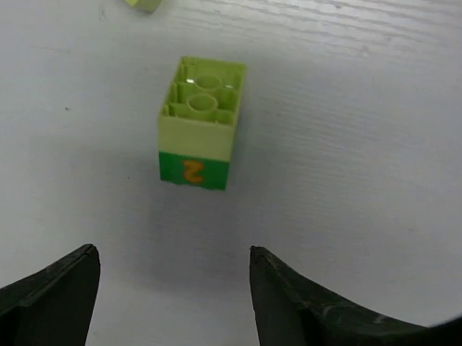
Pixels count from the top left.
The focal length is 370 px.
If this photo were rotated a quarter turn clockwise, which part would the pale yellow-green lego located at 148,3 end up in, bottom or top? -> top
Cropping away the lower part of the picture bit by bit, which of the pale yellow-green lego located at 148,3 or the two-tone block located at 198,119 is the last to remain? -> the pale yellow-green lego
